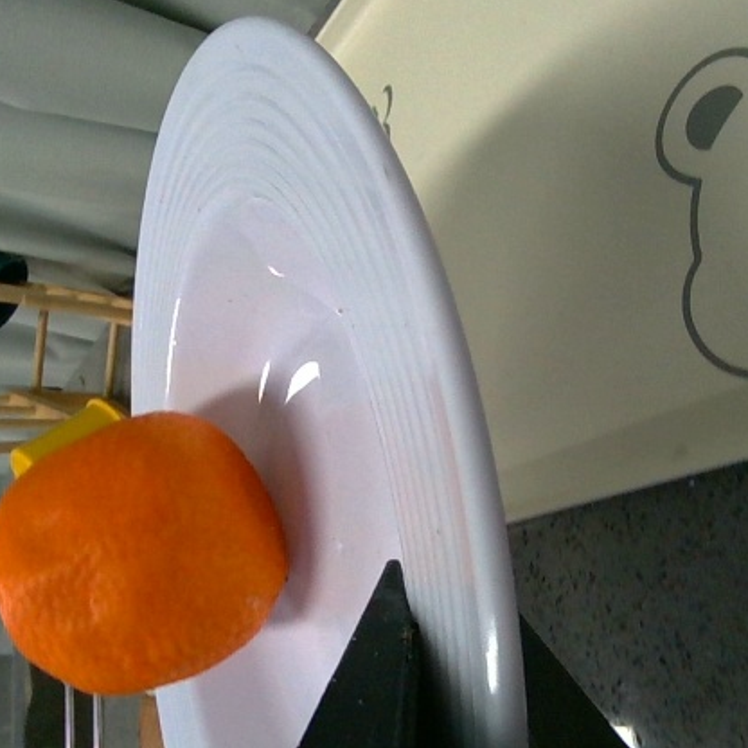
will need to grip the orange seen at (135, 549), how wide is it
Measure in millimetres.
63 mm, roughly.

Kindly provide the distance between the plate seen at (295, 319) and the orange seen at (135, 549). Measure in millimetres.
My estimate is 62 mm.

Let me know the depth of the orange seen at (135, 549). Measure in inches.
Somewhere near 5.9 in.

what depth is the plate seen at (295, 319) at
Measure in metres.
It's 0.165 m away.

